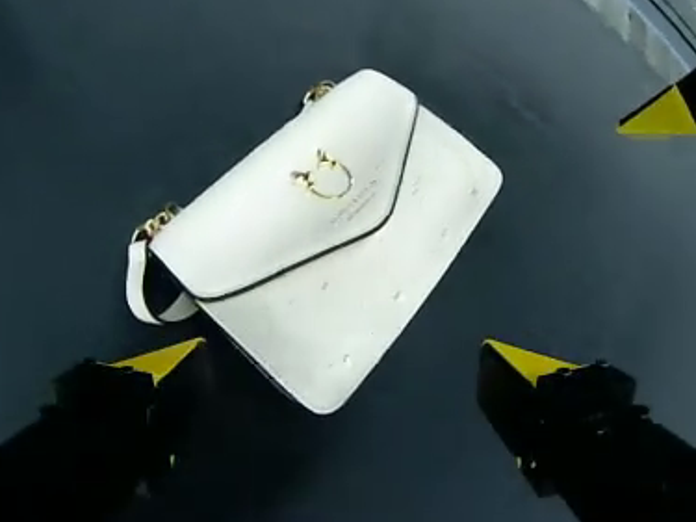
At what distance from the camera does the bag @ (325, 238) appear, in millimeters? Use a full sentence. The z-distance from the camera to the bag @ (325, 238) is 214 millimeters.
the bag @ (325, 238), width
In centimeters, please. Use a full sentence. In reality, the bag @ (325, 238) is 13.3 centimeters wide.
